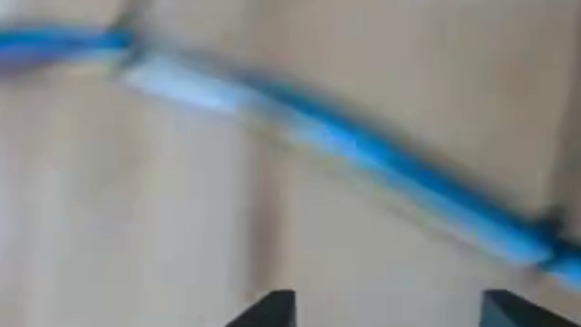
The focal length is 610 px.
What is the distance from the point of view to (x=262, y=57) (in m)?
0.197

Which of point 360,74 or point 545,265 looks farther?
point 360,74

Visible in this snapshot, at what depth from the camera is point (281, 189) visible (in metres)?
0.179

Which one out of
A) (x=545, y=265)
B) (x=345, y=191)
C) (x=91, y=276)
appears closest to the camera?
(x=545, y=265)

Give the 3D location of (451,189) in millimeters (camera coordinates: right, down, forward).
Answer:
(43, 7, 160)

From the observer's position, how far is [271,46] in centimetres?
19.7

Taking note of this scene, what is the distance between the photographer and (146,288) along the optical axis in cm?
18.4

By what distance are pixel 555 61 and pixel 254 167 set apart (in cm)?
8.9

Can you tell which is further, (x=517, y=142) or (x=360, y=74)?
(x=360, y=74)

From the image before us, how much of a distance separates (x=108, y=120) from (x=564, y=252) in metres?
0.149

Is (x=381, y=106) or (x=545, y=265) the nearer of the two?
(x=545, y=265)

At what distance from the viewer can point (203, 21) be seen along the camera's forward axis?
0.211 m

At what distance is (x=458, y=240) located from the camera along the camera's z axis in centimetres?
15.5

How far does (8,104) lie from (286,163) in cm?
11.5

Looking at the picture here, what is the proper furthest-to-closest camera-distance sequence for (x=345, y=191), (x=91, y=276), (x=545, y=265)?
(x=91, y=276), (x=345, y=191), (x=545, y=265)

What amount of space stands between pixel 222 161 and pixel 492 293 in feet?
0.350

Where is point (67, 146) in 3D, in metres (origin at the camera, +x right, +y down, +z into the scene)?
(-0.075, -0.005, 0.214)

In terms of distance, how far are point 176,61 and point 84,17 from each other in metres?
0.048

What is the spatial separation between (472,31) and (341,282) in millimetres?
80

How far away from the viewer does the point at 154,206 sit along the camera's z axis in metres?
0.192

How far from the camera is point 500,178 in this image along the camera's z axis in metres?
0.156

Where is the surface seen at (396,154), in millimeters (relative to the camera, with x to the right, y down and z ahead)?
(29, -2, 169)

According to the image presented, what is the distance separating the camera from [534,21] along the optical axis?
16.7 cm
